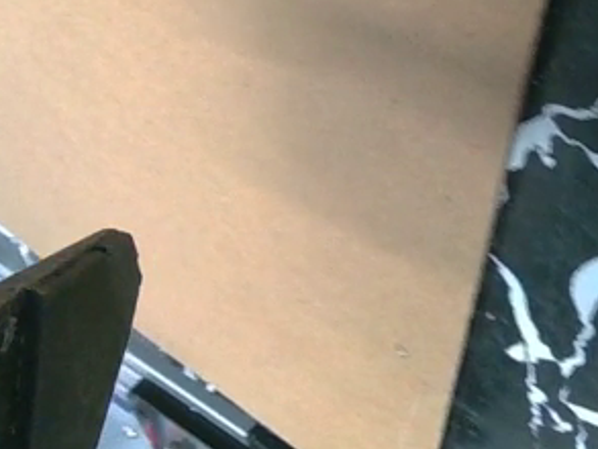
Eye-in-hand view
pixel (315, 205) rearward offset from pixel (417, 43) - 2.3 inches.
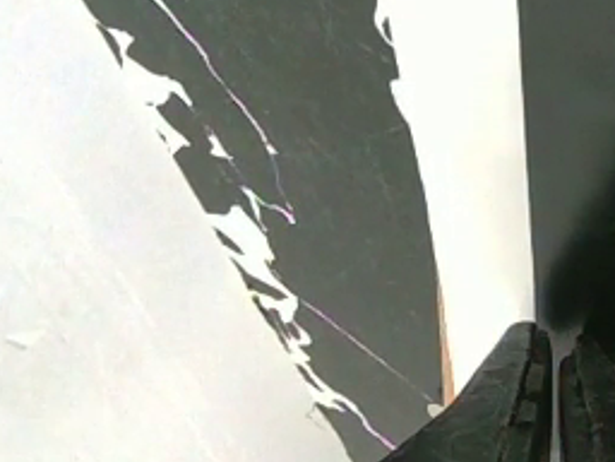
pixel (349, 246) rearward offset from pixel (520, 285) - 0.9 inches.
